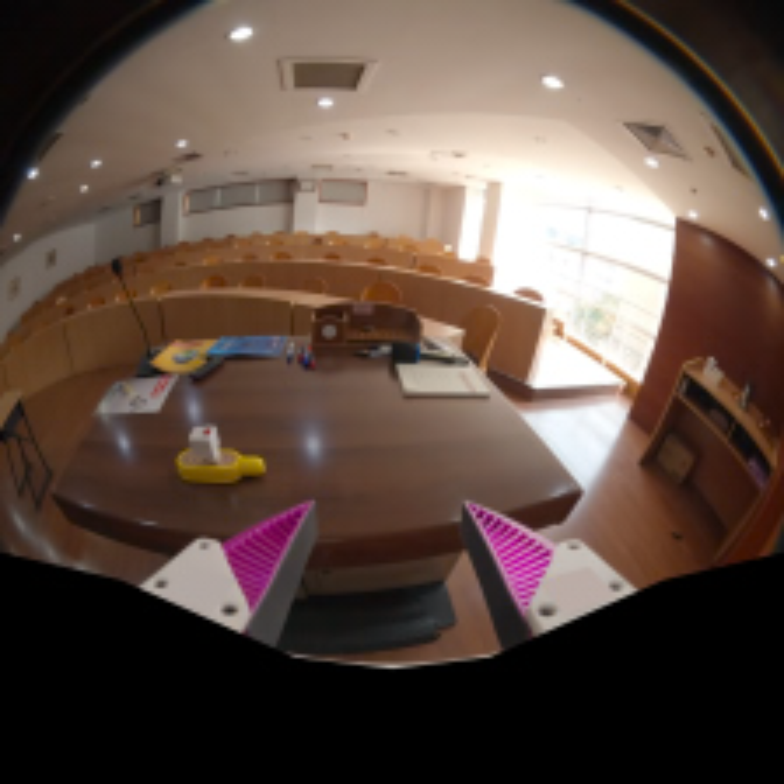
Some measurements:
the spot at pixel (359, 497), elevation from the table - 0.0 centimetres
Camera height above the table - 41.9 centimetres
